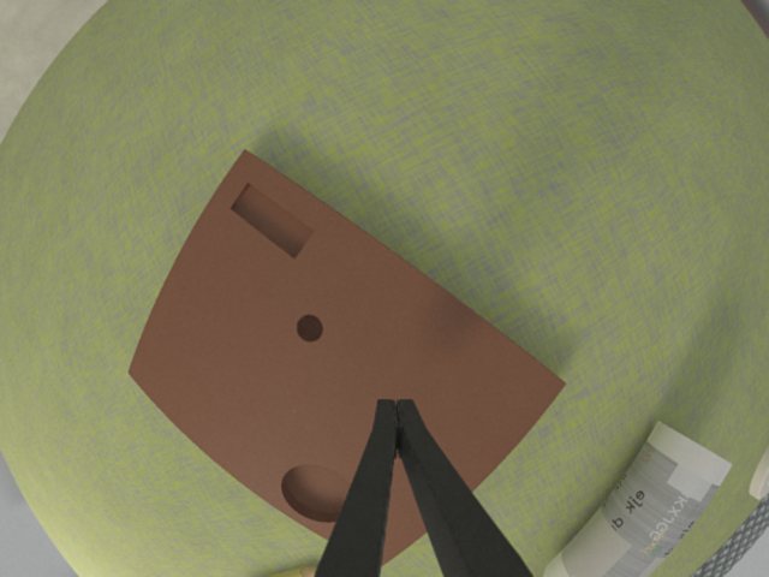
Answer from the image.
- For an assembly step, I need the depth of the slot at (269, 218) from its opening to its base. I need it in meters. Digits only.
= 0.004
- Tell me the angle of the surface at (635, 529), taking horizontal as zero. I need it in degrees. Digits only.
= 61
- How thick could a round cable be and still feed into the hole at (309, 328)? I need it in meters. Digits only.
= 0.014
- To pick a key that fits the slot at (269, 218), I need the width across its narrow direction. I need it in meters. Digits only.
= 0.017
